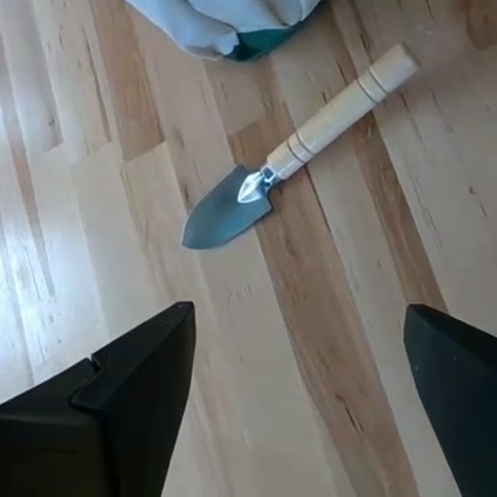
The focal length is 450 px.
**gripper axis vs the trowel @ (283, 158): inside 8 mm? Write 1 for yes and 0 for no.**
0

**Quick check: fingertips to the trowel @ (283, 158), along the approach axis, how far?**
160 mm

